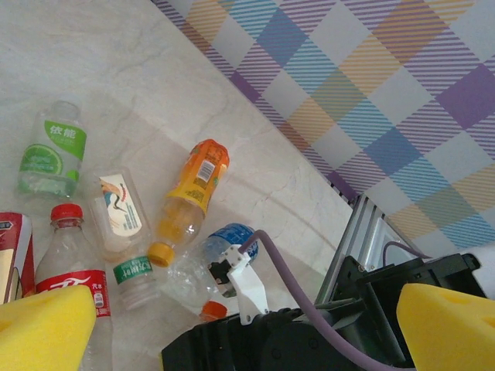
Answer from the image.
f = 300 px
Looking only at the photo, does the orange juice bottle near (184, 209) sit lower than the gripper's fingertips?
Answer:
no
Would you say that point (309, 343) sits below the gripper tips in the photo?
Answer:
yes
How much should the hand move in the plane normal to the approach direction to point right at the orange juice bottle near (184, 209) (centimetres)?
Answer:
left by 7.7 cm, then down by 13.0 cm
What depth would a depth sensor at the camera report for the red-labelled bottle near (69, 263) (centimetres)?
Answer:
about 29.4 cm
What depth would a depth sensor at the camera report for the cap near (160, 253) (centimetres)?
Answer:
about 35.8 cm
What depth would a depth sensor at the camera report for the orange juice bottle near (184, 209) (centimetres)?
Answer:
about 40.0 cm
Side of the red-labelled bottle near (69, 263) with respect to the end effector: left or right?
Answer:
left
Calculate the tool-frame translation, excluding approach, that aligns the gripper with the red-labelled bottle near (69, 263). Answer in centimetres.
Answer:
left by 16.9 cm, then down by 12.4 cm
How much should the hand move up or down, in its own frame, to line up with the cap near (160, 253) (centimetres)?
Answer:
down by 15.5 cm
